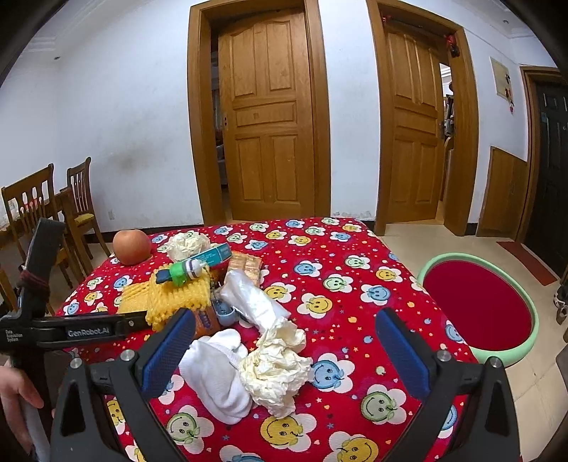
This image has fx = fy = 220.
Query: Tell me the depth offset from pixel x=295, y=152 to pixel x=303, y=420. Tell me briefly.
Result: Roughly -1.47 m.
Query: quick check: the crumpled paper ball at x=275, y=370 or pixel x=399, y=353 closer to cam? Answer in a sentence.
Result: Pixel x=399, y=353 is closer to the camera.
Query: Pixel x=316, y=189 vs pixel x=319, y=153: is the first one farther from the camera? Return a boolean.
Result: true
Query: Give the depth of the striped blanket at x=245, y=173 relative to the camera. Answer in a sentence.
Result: This image doesn't seem to have a striped blanket in it.
